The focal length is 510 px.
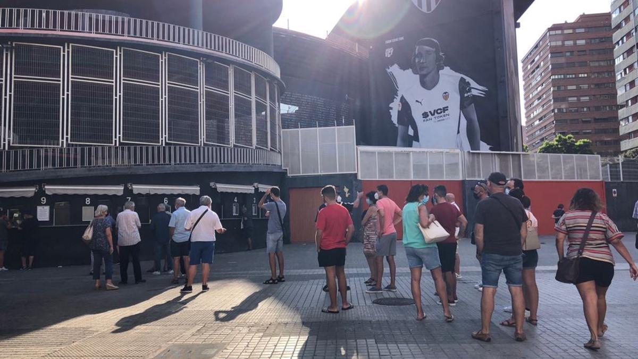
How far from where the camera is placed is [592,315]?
17.4ft

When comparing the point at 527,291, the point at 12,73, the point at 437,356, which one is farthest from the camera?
the point at 12,73

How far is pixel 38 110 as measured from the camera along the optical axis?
54.2 feet

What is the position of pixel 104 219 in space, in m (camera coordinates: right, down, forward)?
(-4.39, 0.83, 10.48)

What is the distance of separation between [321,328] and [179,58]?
49.1 ft

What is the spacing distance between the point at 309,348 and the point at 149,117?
1451 cm

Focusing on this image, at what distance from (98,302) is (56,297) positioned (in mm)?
1261

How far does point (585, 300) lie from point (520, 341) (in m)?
0.81

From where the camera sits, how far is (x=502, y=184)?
5.85 m

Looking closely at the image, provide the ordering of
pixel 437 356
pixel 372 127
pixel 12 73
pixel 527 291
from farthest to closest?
pixel 372 127
pixel 12 73
pixel 527 291
pixel 437 356

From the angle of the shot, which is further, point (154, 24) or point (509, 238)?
point (154, 24)

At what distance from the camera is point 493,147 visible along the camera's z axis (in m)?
33.6

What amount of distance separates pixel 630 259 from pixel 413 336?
2395 mm

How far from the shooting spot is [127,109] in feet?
58.1

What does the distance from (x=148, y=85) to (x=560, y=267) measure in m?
15.8

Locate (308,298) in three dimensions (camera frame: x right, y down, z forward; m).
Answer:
(-0.18, 1.97, 8.52)

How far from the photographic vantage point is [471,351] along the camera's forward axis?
5176mm

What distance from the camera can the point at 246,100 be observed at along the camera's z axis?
831 inches

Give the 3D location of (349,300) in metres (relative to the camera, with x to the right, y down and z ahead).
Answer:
(0.48, 1.94, 8.25)

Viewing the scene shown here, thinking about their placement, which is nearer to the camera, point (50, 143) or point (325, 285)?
point (325, 285)

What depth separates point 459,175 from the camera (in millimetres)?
26625

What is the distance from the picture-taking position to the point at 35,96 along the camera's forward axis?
1653 centimetres

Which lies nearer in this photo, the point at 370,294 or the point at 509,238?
the point at 509,238
